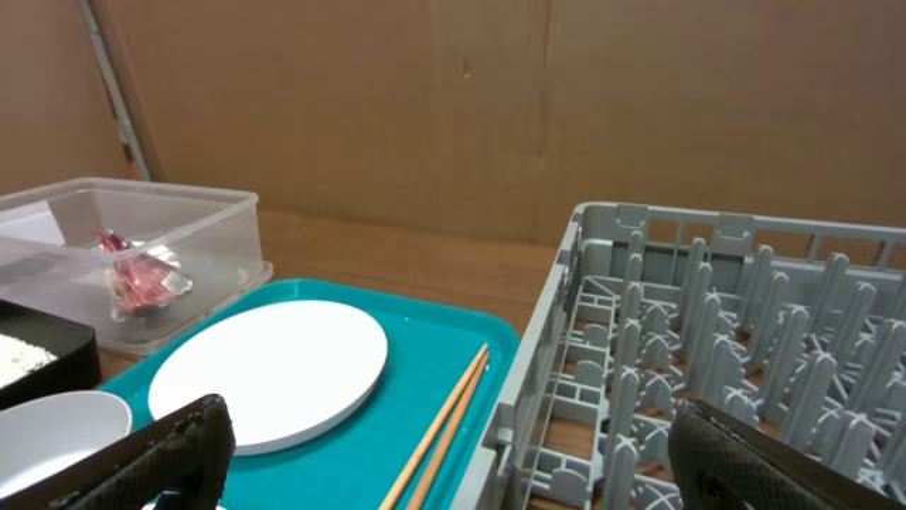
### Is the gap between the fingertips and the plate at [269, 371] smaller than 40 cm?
yep

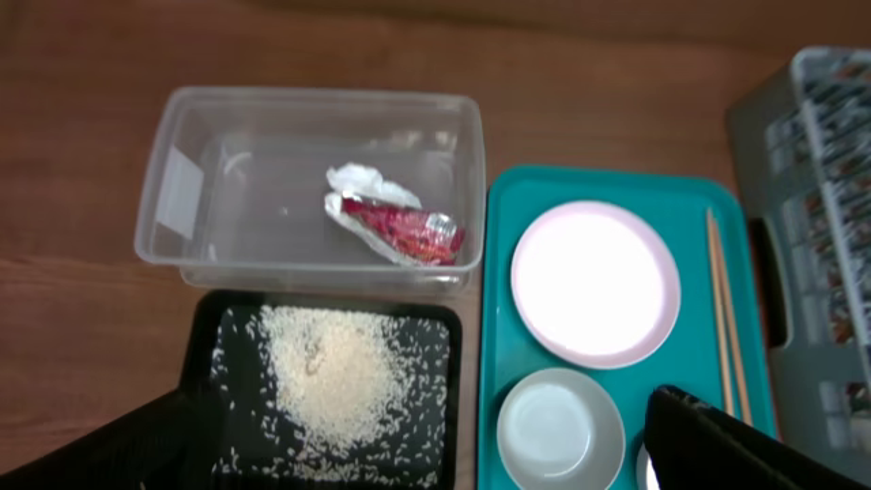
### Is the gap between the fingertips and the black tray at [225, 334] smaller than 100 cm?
yep

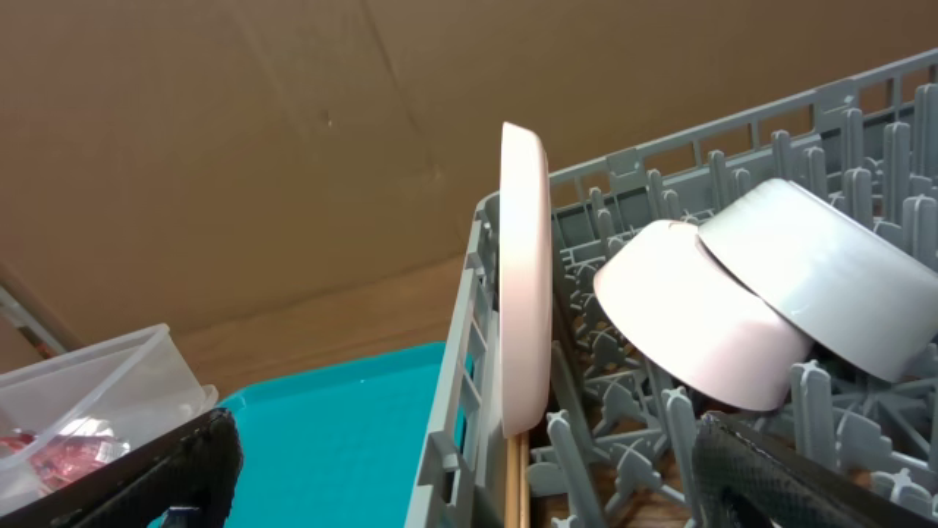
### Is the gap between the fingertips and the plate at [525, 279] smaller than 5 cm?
nope

